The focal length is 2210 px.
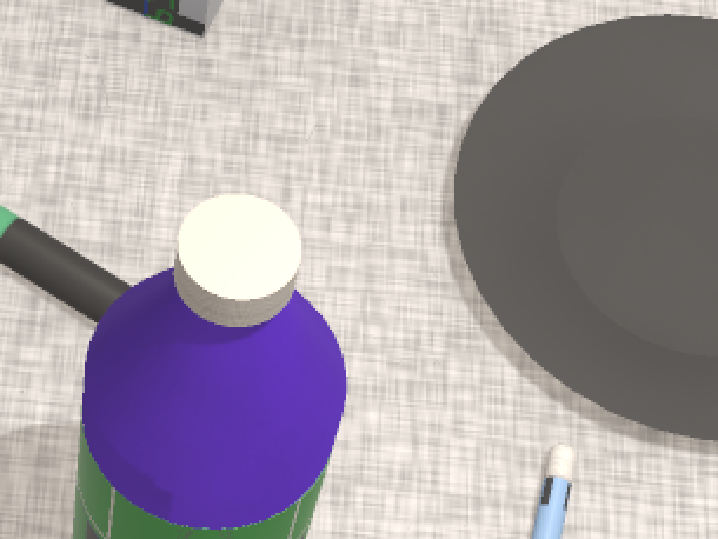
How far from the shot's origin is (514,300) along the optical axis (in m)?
0.77

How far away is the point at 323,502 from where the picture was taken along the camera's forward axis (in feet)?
2.42

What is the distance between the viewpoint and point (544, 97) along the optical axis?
0.82 metres

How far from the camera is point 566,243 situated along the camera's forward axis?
0.80 m

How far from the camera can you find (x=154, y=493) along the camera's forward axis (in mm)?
574

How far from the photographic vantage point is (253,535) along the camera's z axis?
1.954 ft
